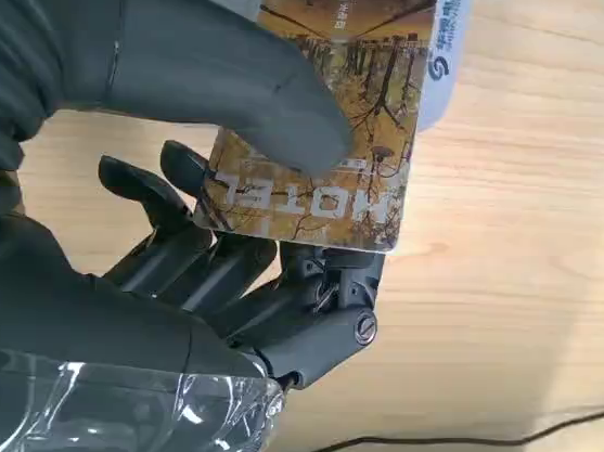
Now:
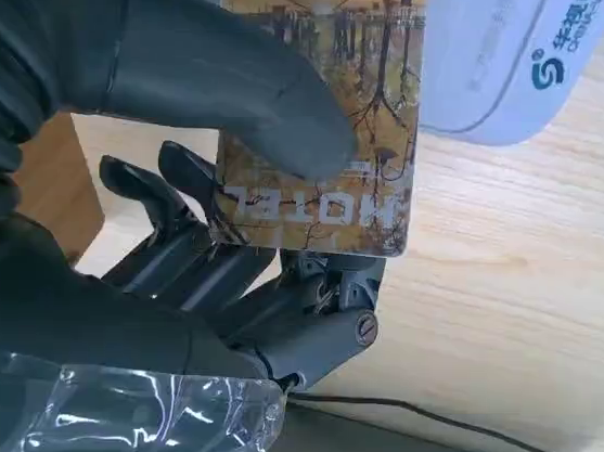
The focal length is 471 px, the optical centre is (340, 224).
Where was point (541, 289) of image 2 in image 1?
[462, 269]
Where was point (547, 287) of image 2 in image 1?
[465, 266]
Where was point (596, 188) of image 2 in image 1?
[481, 166]
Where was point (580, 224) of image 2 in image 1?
[477, 201]
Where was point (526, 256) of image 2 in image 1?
[444, 240]
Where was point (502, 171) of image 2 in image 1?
hidden
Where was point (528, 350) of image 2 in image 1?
[464, 336]
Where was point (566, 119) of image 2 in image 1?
[448, 114]
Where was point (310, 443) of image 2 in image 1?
out of view
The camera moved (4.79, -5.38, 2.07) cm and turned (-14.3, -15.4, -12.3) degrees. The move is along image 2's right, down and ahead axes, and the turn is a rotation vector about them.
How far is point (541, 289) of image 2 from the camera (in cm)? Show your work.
In image 1: (462, 269)
Lens distortion: small
With the camera's turn undone = (462, 269) rotated by (14.3, 15.4, 12.3) degrees = (610, 192)
Disparity in y = 192 - 289 = -97 px
Pixels from centre = 192 - 224 = -32 px
Depth = (focal length * move down - pixels from centre * move ahead) / disparity = (471 * (-5.38) - (-32) * 2.07) / (-97) = (-2533.98 - (-66.24)) / (-97) = -2467.74 / (-97) = 25.4 cm
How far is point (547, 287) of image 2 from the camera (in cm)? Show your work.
In image 1: (465, 266)
Lens distortion: small
With the camera's turn undone = (465, 266) rotated by (14.3, 15.4, 12.3) degrees = (614, 190)
Disparity in y = 190 - 287 = -97 px
Pixels from centre = 190 - 224 = -34 px
Depth = (focal length * move down - pixels from centre * move ahead) / disparity = (471 * (-5.38) - (-34) * 2.07) / (-97) = (-2533.98 - (-70.38)) / (-97) = -2463.6 / (-97) = 25.4 cm
